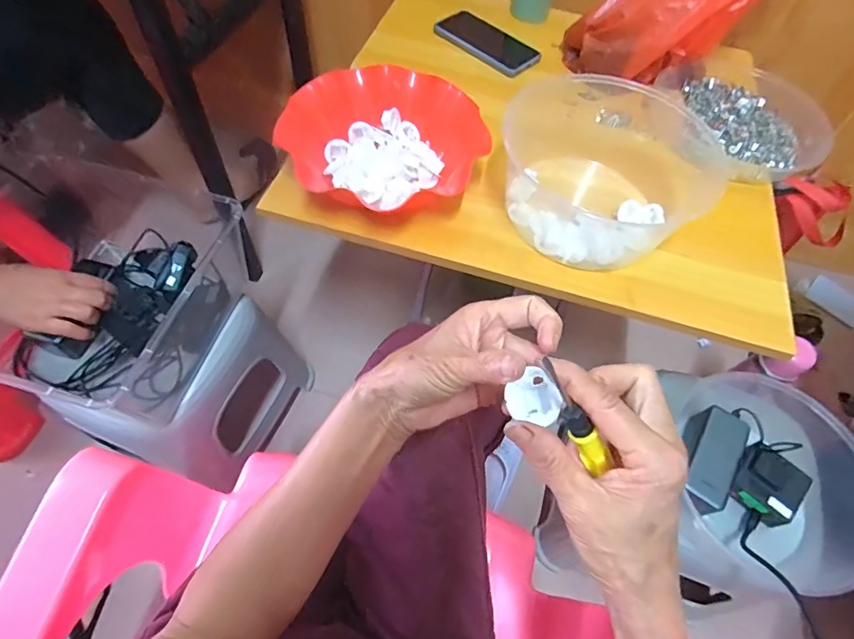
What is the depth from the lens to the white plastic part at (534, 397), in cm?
25.3
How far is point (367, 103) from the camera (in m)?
0.514
